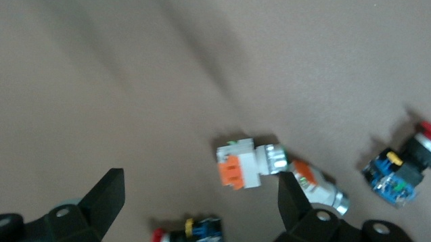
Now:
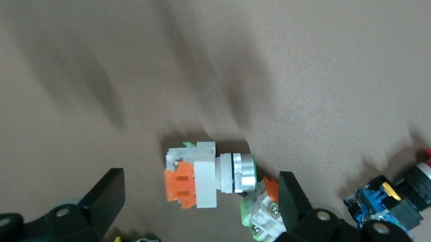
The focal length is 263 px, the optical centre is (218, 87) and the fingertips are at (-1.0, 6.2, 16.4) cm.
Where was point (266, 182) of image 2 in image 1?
[296, 163]
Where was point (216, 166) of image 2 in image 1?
[255, 156]
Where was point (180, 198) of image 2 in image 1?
[232, 182]
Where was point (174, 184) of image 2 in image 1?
[226, 172]
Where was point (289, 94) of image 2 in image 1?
[302, 95]
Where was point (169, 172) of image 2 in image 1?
[221, 164]
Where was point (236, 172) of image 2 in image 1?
[270, 159]
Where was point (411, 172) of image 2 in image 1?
[410, 142]
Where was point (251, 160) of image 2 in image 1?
[280, 148]
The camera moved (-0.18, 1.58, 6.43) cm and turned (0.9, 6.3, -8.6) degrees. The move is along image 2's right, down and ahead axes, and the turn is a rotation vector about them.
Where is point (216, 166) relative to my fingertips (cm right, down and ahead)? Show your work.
In image 1: (255, 156)
Lens distortion: small
Without the rotation = (255, 156) rotated by (-0.9, -6.3, 8.6) degrees = (215, 163)
Parallax in y = 163 − 166 = -3 px, too small to triangulate
Depth ≈ 18.1 cm
Right of the camera = (x − centre x) × depth / focal length = (216 − 218) × 18.1 / 263 = -0.1 cm
Down from the camera = (y − centre y) × depth / focal length = (166 − 87) × 18.1 / 263 = 5.4 cm
Offset = (right, down, depth) − fingertips = (-0.1, 5.4, 18.1) − (-1.0, 6.2, 16.4) = (0.9, -0.8, 1.7) cm
Is that point where the fingertips would close? no
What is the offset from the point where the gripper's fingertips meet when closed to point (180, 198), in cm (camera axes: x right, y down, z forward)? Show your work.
In image 1: (232, 182)
Lens distortion: small
Without the rotation = (232, 182) rotated by (-0.9, -6.3, 8.6) degrees = (188, 186)
Parallax in y = 186 − 198 = -12 px
Pixels from centre = 186 − 87 = 99 px
Depth = (focal length × move down − pixels from centre × move ahead) / parallax = (263 × 1.58 − 99 × 6.43) / (-12) = (415.54 − 636.57) / (-12) = -221.03 / (-12) = 18.4 cm
Right of the camera = (x − centre x) × depth / focal length = (180 − 218) × 18.4 / 263 = -2.7 cm
Down from the camera = (y − centre y) × depth / focal length = (198 − 87) × 18.4 / 263 = 7.8 cm
Offset = (right, down, depth) − fingertips = (-2.7, 7.8, 18.4) − (-1.0, 6.2, 16.4) = (-1.7, 1.6, 2.0) cm
Is that point where the fingertips would close? no
